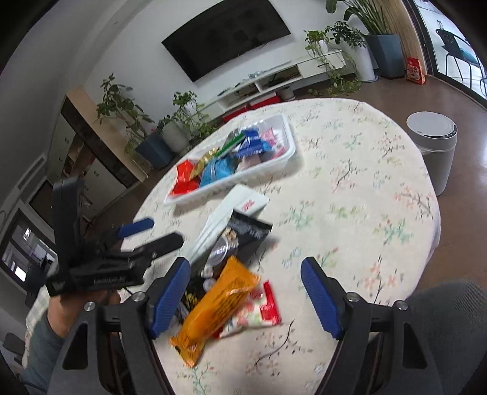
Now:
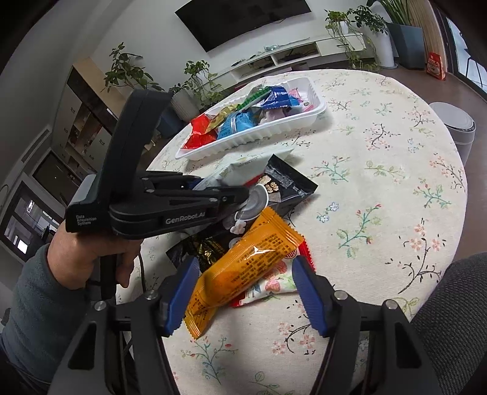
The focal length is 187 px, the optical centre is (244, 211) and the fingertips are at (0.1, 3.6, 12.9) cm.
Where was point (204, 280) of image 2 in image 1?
[191, 318]
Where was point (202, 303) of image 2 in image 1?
[191, 336]
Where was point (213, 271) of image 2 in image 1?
[196, 311]
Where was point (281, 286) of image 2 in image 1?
[249, 322]
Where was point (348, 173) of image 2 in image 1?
[312, 218]
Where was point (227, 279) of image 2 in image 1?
[207, 316]
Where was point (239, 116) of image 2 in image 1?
[218, 163]
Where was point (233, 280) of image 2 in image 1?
[212, 317]
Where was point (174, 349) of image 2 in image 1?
[171, 371]
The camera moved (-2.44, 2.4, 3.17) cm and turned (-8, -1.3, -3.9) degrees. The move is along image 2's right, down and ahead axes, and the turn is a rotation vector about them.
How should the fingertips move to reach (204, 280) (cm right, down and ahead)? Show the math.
Same point in image 1: (191, 318)
Lens distortion: too large to triangulate
Estimated depth ≈ 13.2 cm
Right of the camera ≈ -3.0 cm
Down from the camera ≈ 5.2 cm
From the fingertips = (right, down, depth) − fingertips = (-3.0, 5.2, 13.2) − (0.1, 3.6, 12.9) = (-3.1, 1.6, 0.3) cm
If I closed now, would that point be between the fingertips? maybe
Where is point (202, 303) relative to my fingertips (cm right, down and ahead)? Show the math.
Same point in image 1: (191, 336)
Lens distortion: too large to triangulate
Estimated depth ≈ 12.6 cm
Right of the camera ≈ -3.1 cm
Down from the camera ≈ 6.9 cm
From the fingertips = (right, down, depth) − fingertips = (-3.1, 6.9, 12.6) − (0.1, 3.6, 12.9) = (-3.2, 3.3, -0.3) cm
If I closed now, would that point be between the fingertips? no
